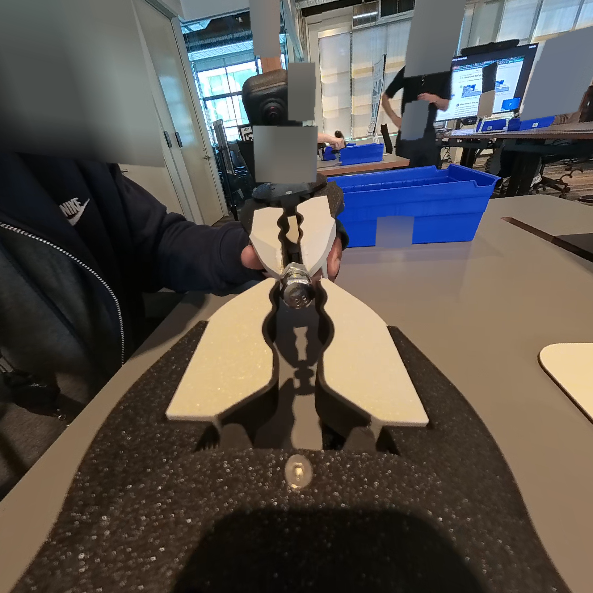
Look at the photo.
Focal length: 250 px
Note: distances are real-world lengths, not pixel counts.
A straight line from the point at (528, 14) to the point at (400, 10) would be 2.29m long.
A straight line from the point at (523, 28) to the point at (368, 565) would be 7.86m long.
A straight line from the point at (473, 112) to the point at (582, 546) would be 6.50m long.
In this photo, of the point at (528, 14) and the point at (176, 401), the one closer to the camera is the point at (176, 401).
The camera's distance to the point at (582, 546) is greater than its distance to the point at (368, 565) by 0.08m.
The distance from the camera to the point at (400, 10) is 4.49m.
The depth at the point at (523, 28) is 4.54m.
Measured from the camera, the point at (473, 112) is 4.61m away.
